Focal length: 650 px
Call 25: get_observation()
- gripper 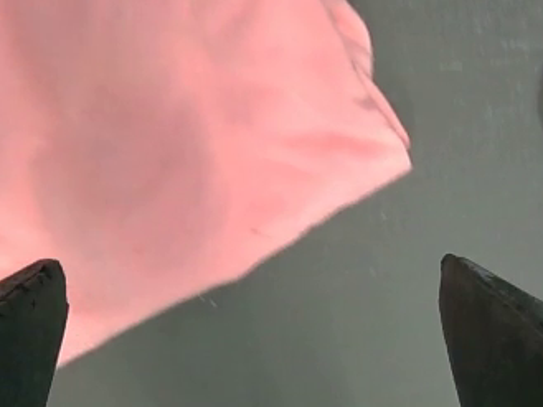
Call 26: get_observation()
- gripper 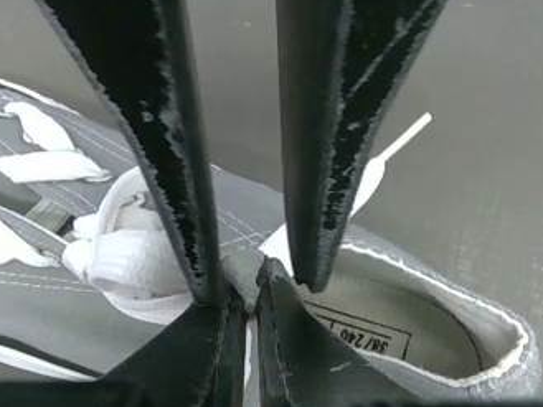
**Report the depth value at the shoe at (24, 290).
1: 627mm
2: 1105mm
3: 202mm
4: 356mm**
3

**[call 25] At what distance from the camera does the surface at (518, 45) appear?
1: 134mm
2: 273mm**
2

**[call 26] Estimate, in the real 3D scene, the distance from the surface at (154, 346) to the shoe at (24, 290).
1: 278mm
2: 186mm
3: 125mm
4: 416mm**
3

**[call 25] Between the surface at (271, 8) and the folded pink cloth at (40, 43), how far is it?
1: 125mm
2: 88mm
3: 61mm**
2

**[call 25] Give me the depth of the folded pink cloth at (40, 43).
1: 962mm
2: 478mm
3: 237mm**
3

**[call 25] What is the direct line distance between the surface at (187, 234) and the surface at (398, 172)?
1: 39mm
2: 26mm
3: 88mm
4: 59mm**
3

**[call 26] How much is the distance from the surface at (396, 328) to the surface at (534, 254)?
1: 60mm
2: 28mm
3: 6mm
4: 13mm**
1

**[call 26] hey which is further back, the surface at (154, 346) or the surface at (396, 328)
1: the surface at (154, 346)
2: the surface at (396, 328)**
2

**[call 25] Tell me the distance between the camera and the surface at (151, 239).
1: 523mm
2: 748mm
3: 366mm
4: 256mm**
4

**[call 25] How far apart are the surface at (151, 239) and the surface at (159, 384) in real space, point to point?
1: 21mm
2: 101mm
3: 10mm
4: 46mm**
2

